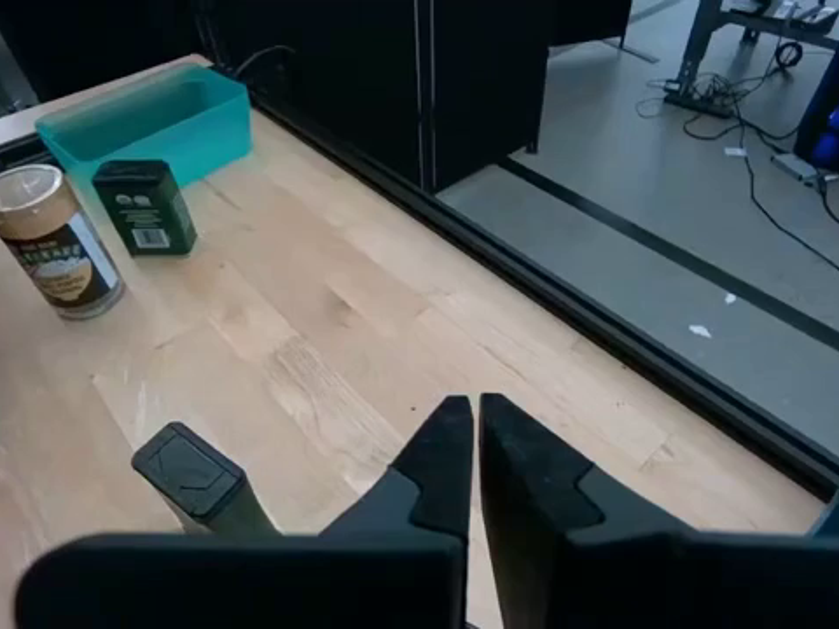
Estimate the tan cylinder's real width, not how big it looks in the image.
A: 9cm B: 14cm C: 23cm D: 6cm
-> D
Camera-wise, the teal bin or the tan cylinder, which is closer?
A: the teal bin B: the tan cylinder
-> B
